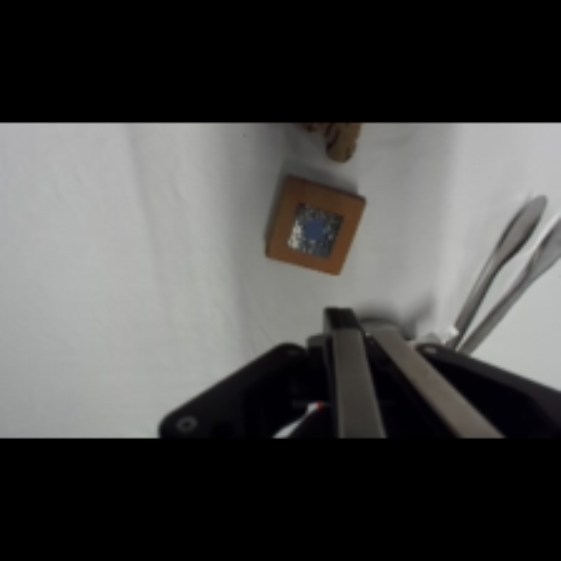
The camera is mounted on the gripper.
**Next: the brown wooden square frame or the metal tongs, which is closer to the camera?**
The brown wooden square frame.

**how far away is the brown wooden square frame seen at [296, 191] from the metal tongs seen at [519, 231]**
Roughly 28.6 cm.

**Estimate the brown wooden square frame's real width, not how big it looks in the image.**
Roughly 8.8 cm.

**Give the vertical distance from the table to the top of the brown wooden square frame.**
Roughly 3.7 cm.

